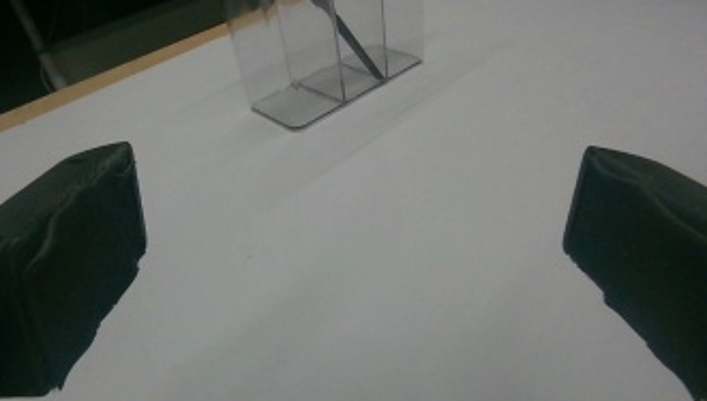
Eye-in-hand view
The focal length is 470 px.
- Say the depth of the pencil at column 328, row 13.
- The depth is 0.275 m.
- What's the depth of point column 418, row 245 in this frame?
- I'd say 0.209 m.
- Where along the depth axis is point column 31, row 39, counting from the camera?
- Approximately 1.384 m.
- Which has the lower depth value, point column 232, row 157 or point column 669, row 352?
- Point column 669, row 352 is closer.
- depth from camera for point column 93, row 33
- I'd estimate 1.531 m.
- Checking: how far is point column 35, row 123 from my camera right now?
- 0.359 m or so.
- I need to know if point column 410, row 33 is closer than 0.72 m to the camera.
- yes
